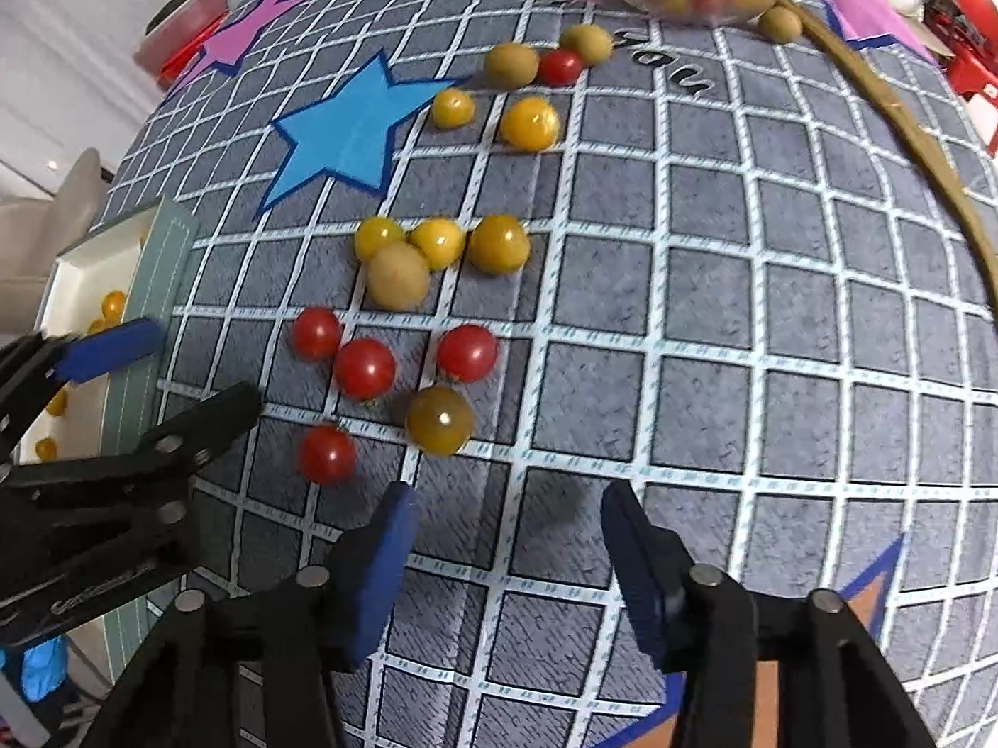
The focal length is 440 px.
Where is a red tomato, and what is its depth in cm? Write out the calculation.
Pixel: (468, 350)
Edge pixels: (440, 339), (493, 365)
Span in pixels = √((493 - 440)² + (365 - 339)²) = 59 px
Real span ≈ 2.0 cm
Depth = focal length × real span / span in pixels = 440 × 2.0 / 59 = 14.9 cm
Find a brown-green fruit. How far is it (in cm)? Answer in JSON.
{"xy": [511, 65], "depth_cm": 16.6}
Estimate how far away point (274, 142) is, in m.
0.213
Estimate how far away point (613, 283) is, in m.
0.152
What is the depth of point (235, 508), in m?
0.162
